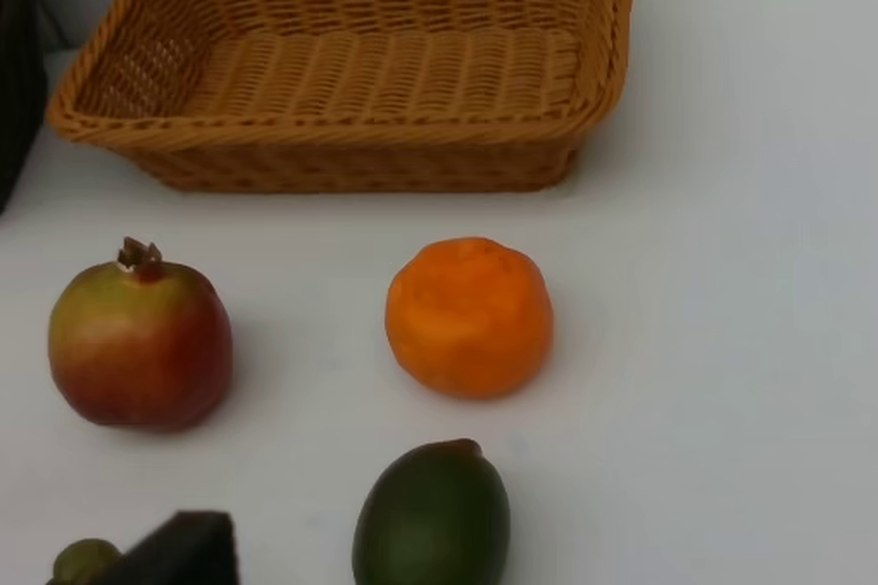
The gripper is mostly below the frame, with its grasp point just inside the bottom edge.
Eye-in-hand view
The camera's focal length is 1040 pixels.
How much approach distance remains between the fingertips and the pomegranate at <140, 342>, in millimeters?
Approx. 286mm

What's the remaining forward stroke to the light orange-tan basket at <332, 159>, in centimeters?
Approx. 42.0cm

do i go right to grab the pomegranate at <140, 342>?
No

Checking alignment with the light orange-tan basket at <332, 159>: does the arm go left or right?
Left

